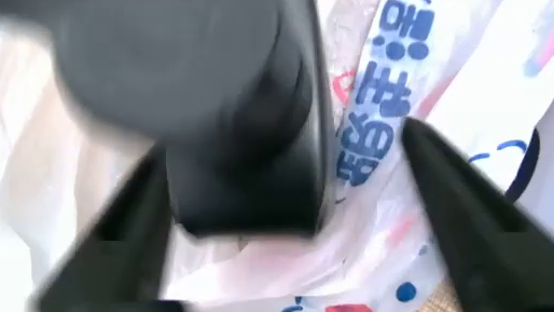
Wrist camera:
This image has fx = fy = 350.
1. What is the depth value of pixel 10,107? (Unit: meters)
It's 0.181 m away.
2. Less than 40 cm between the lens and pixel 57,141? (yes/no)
Yes.
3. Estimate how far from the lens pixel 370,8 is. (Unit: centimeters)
Maybe 16.6 cm.
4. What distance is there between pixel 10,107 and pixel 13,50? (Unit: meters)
It comes to 0.033 m.
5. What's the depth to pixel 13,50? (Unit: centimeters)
18.6 cm from the camera.
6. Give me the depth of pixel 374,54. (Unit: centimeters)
16.0 cm.
